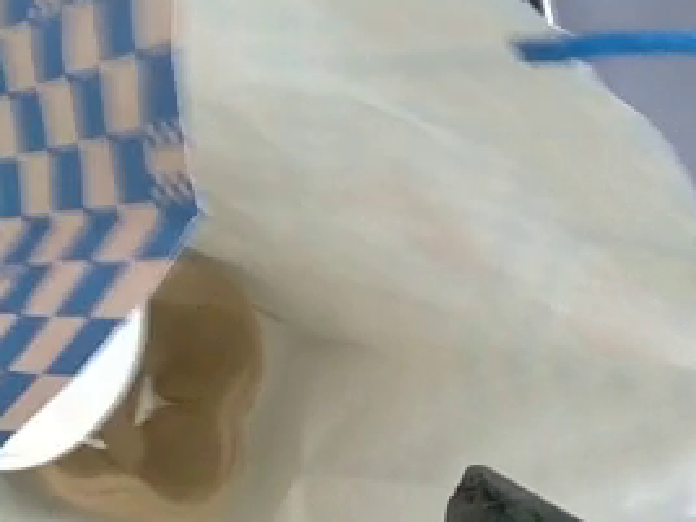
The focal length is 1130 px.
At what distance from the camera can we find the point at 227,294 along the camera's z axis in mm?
471

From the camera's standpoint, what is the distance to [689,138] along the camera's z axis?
2.328ft

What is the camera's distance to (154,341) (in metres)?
0.47

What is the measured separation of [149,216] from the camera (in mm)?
182

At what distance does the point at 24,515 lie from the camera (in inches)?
16.77

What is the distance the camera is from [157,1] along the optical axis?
17.6cm

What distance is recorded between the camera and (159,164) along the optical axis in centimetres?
18.1

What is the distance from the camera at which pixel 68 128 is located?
200 millimetres

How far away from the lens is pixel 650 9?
70.3 cm
